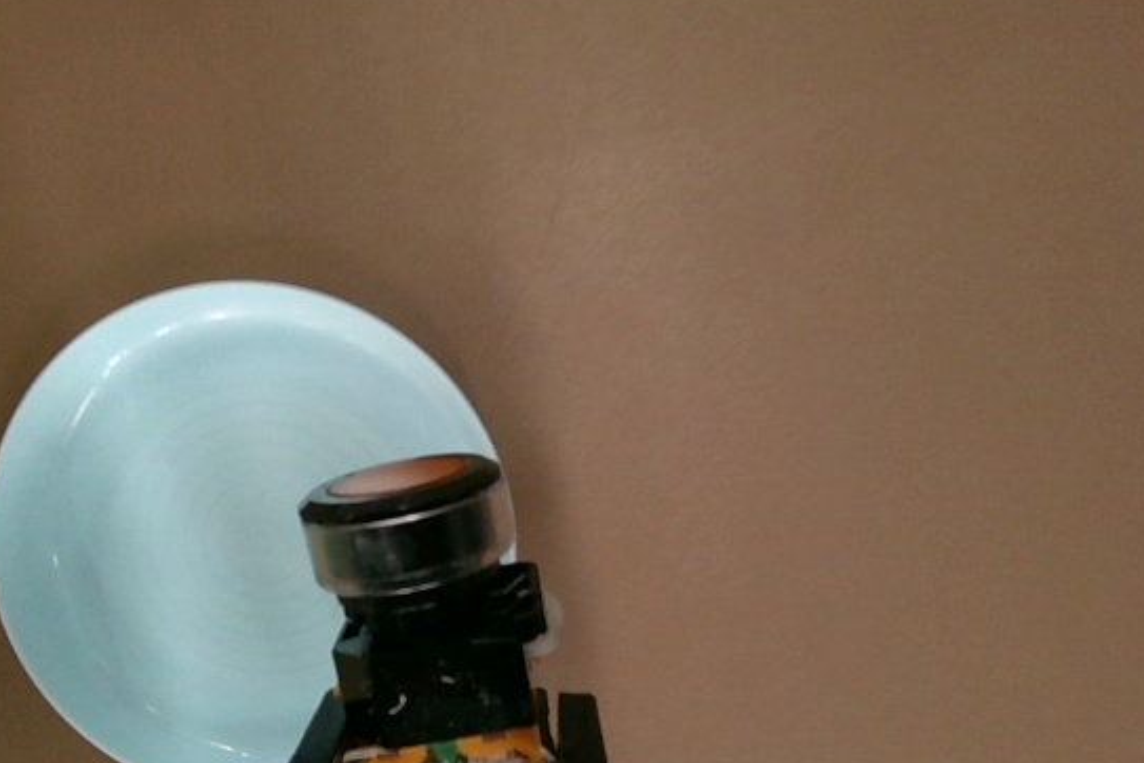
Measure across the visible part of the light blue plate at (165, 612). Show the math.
Real size ≈ 18.0 cm
Opposite edges: (63, 715), (343, 301)
Apparent size = sqrt((343 - 63)^2 + (715 - 301)^2) = 500 px
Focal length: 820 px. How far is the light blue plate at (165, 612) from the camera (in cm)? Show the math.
Depth = focal length * real size / apparent size = 820 * 18.0 / 500 = 29.5 cm
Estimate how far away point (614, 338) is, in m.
0.292
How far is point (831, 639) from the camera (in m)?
0.306
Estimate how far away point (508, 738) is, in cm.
13.4
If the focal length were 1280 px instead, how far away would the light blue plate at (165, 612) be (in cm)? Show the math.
Depth = focal length * real size / apparent size = 1280 * 18.0 / 500 = 46.1 cm
